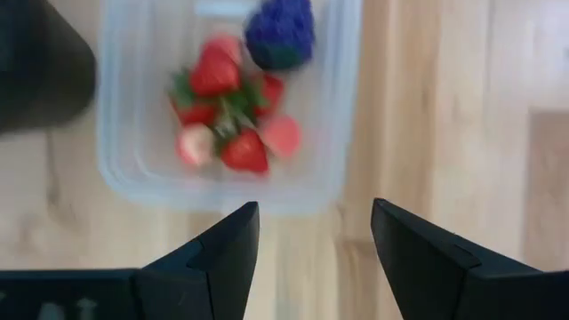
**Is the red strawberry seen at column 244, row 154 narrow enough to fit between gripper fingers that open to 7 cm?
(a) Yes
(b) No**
a

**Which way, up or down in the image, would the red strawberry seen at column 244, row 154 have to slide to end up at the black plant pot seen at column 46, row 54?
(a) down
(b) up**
b

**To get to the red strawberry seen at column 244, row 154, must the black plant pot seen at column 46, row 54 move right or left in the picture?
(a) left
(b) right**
b

